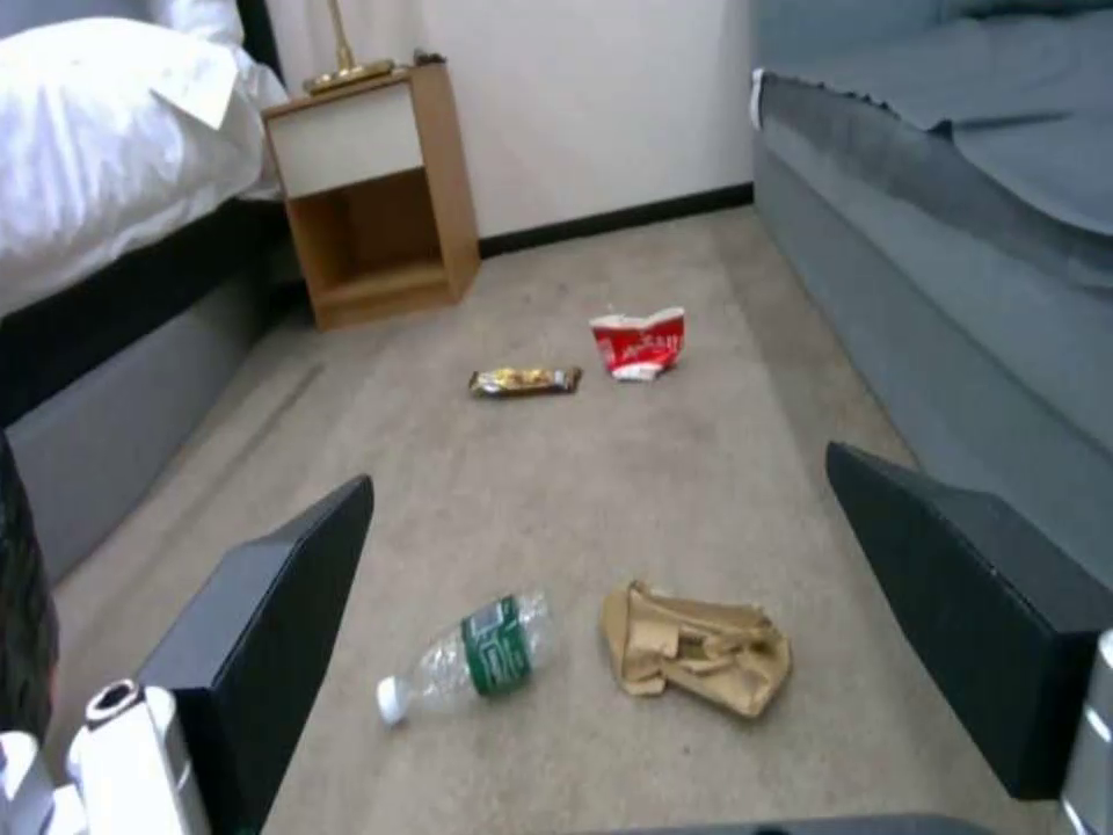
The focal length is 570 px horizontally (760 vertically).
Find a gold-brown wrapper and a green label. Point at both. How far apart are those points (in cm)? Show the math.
Gold-brown wrapper: pixel (504, 380), depth: about 105.5 cm
Green label: pixel (493, 633), depth: about 53.1 cm
Difference in the image plane: about 20.0 cm
Depth difference = 105.5 - 53.1 = 52.4 cm
Distance = sqrt(difference in the image plane^2 + depth difference^2) = sqrt(20.0^2 + 52.4^2) = 56.1 cm
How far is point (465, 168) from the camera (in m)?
1.666
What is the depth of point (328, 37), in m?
1.603
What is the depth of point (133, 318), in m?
1.069
